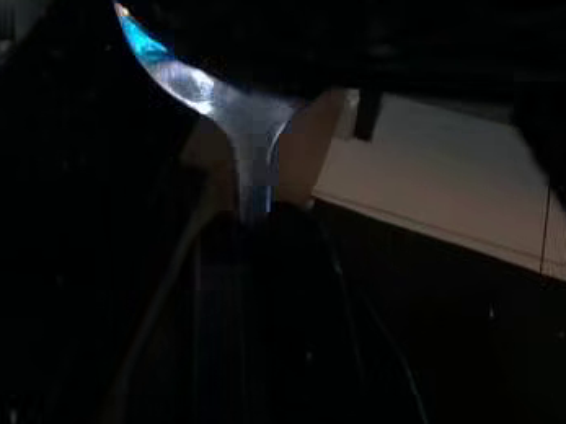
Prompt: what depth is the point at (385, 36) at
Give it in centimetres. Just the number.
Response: 7.8

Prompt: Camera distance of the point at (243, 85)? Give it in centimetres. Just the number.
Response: 9.3

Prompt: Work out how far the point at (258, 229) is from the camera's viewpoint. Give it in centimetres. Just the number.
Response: 10.1

